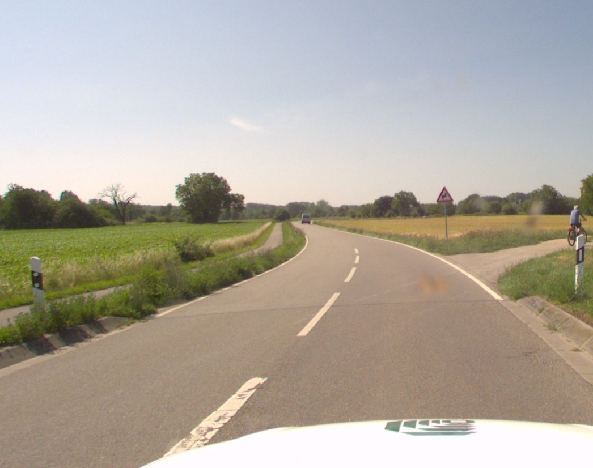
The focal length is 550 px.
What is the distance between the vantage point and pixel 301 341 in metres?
7.14

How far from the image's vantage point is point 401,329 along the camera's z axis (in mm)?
7268

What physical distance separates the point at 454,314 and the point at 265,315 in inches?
124

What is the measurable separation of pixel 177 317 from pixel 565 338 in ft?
22.5

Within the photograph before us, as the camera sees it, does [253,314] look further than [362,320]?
Yes

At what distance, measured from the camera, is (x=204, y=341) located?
25.4 feet

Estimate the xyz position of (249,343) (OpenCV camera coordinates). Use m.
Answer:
(-0.51, 1.36, 7.31)

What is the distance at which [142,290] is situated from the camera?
10998 millimetres

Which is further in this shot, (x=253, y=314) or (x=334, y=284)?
(x=334, y=284)

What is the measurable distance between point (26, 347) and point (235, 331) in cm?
256

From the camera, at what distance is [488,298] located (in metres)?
9.45

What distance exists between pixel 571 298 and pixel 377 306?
3156mm

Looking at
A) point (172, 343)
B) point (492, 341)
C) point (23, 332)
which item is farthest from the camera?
point (23, 332)

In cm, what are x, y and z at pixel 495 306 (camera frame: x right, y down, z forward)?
(325, 118, 852)

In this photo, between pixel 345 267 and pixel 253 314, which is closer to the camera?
pixel 253 314

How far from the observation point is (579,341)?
582 centimetres

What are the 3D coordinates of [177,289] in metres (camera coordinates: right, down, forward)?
(-2.34, 1.14, 12.47)

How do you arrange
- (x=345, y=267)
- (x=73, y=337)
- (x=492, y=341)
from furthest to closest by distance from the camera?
(x=345, y=267)
(x=73, y=337)
(x=492, y=341)

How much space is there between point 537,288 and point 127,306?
7.35m

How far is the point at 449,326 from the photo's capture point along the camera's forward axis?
23.8ft

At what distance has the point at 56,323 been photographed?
8905mm

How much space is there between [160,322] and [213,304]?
70.7 inches

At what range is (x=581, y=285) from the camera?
29.4 ft
